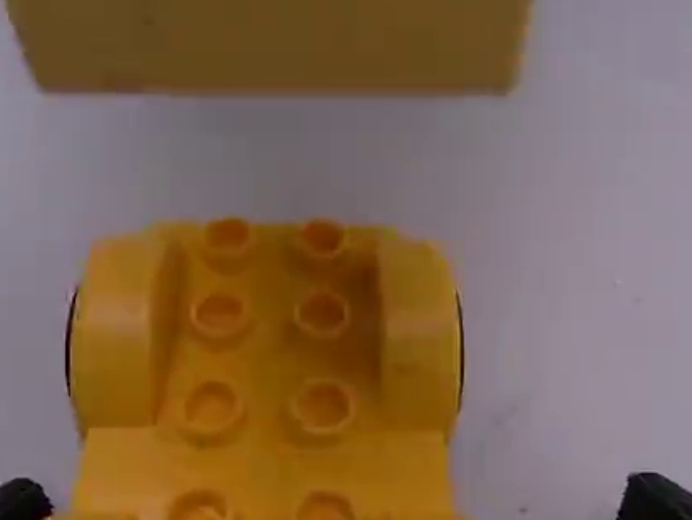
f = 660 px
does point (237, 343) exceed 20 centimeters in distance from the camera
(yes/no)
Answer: No.
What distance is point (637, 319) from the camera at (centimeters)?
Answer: 13.8 centimeters.
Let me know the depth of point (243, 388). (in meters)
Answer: 0.092 meters.
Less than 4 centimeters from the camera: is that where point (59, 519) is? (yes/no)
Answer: No.
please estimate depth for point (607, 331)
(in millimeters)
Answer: 136 millimeters.
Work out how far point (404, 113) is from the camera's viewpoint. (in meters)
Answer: 0.181 meters.
